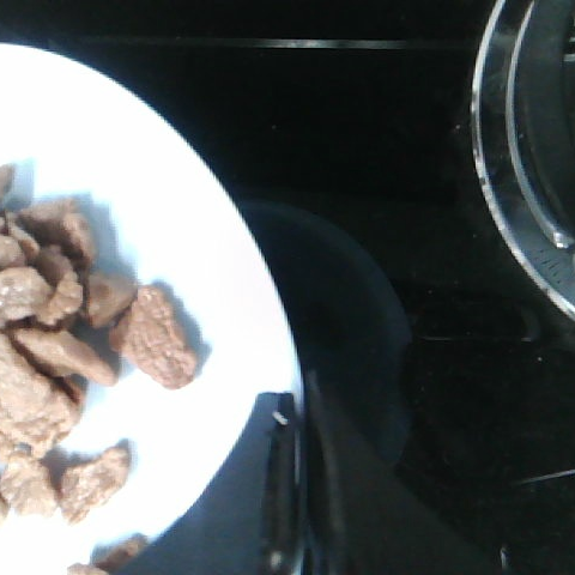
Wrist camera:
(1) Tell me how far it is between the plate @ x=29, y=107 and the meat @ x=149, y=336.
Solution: 6.1 centimeters
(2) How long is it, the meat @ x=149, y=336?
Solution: 2.1 centimeters
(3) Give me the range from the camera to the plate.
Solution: 13.9 centimeters
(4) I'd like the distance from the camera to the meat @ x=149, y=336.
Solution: 13.8 centimeters
